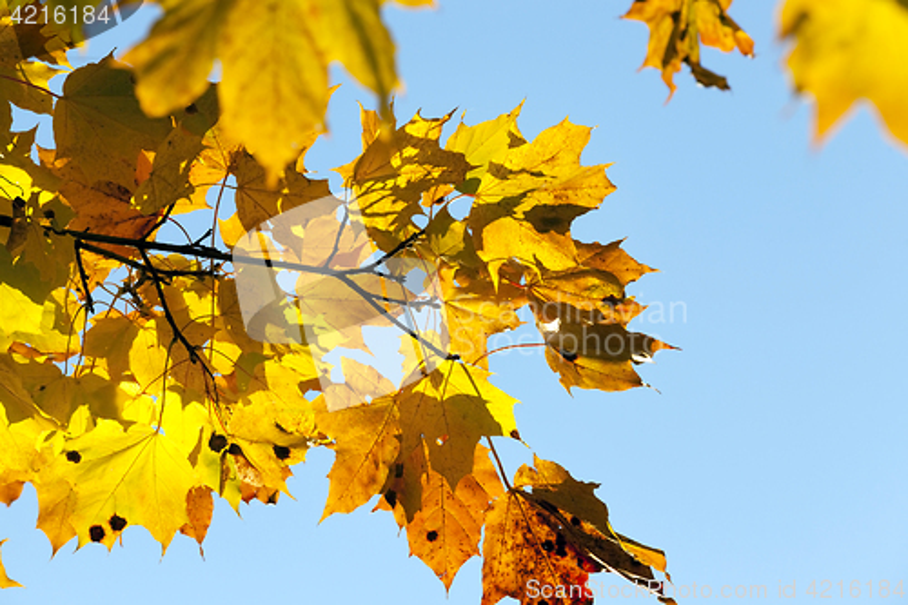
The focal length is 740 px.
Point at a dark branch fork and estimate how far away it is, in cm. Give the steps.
Pixel: (240, 260)
Opposite edges: (0, 220), (436, 304)
Apparent size = √((436 − 0)² + (304 − 220)²) = 444 px
True size ≈ 35.6 cm
Distance from the camera = focal length × true size / apparent size = 740 × 35.6 / 444 = 59.3 cm
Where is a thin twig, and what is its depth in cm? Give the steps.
Pixel: (167, 309)
Opposite edges: (140, 247), (193, 362)
Apparent size = √((193 − 140)² + (362 − 247)²) = 127 px
True size ≈ 10.1 cm
Distance from the camera = focal length × true size / apparent size = 740 × 10.1 / 127 = 58.9 cm
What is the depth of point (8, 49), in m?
0.611
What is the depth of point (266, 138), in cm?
28.7
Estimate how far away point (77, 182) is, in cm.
59.8
